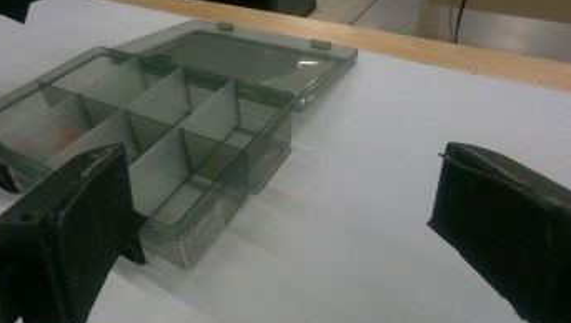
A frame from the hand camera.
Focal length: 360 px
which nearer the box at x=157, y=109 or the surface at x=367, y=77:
the box at x=157, y=109
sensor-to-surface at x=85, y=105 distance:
25.5cm
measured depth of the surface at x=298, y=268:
19.8cm
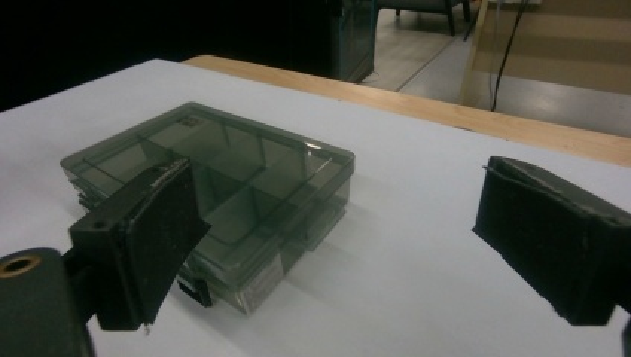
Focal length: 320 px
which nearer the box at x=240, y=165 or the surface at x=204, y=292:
the surface at x=204, y=292
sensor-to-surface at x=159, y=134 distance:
31.3cm
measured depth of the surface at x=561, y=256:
7.0cm
